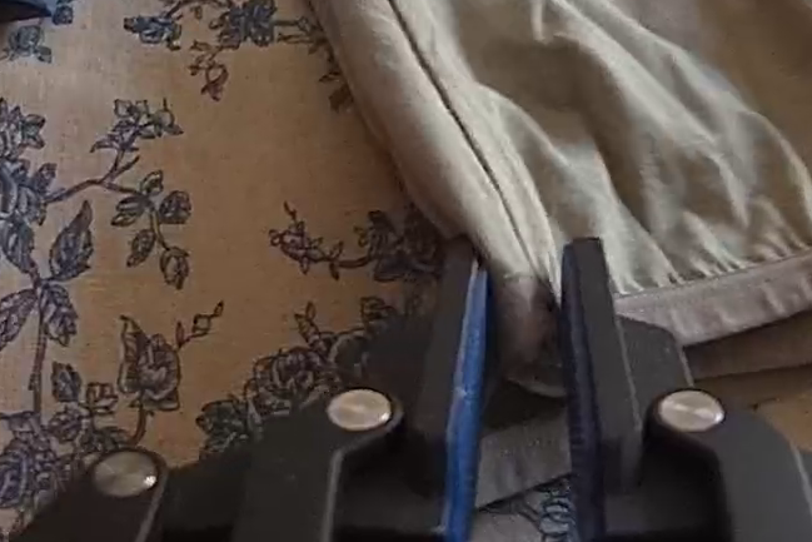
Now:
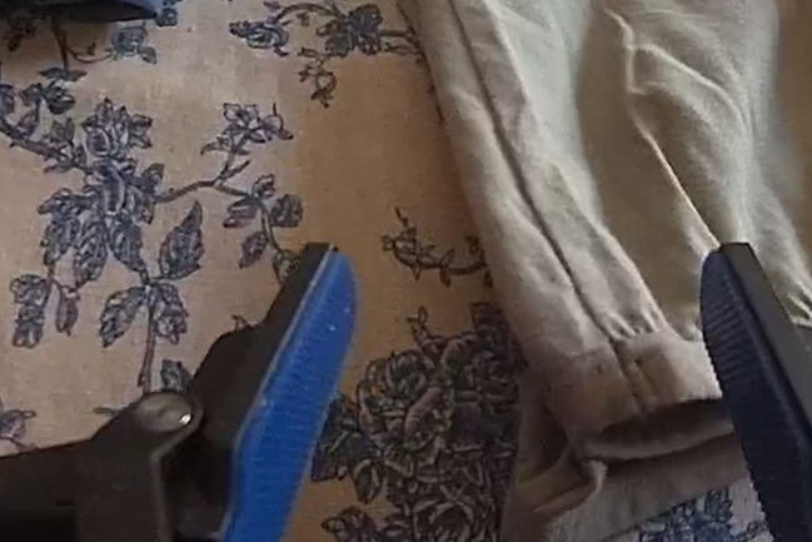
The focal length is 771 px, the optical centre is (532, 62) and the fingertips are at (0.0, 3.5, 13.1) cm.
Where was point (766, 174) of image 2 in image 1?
[685, 139]
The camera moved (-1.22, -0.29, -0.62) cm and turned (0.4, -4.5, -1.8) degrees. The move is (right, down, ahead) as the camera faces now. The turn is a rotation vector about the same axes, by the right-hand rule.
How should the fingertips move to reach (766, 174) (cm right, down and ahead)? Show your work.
Same point in image 1: (685, 139)
Lens distortion: too large to triangulate
Depth ≈ 18.6 cm
Right of the camera ≈ 5.9 cm
Down from the camera ≈ 2.8 cm
From the fingertips = (right, down, depth) - fingertips = (5.9, 2.8, 18.6) - (0.0, 3.5, 13.1) = (5.9, -0.7, 5.5) cm
Between the fingers? no
